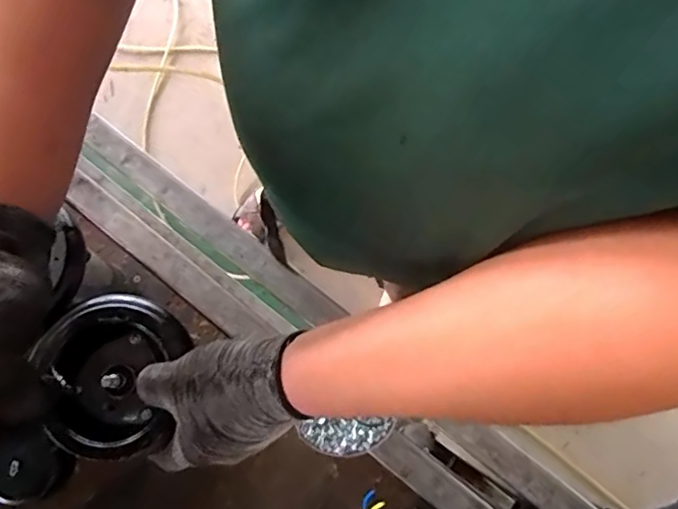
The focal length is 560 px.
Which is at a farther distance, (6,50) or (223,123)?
(223,123)

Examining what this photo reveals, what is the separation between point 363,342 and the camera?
31.4cm

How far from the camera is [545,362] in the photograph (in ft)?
0.812

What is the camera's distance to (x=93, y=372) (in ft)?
1.361

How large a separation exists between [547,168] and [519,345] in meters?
0.079

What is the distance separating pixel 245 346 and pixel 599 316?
0.215 m

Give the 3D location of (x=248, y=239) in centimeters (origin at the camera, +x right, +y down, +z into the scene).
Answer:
(-9.8, -1.6, 59.6)

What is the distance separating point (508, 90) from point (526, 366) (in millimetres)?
122

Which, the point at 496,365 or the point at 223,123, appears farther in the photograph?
the point at 223,123

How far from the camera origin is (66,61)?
32.4cm

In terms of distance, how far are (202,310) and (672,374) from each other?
461 mm

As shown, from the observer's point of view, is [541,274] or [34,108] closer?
[541,274]

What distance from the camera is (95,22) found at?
0.329 metres

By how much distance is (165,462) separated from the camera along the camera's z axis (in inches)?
15.82

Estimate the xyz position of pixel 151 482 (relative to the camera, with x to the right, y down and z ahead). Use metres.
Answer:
(-0.193, 0.233, 0.561)

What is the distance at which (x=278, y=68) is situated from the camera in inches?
10.88

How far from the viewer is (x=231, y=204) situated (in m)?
1.403

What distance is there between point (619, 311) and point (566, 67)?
0.334 feet

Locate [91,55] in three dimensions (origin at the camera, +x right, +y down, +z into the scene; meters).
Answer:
(-0.152, -0.122, 0.334)

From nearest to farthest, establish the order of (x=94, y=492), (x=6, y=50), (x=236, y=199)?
(x=6, y=50)
(x=94, y=492)
(x=236, y=199)

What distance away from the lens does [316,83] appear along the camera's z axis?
0.264 metres

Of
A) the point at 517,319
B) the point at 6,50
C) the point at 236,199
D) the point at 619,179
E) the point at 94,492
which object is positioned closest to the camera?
the point at 619,179

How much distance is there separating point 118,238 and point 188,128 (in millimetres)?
932
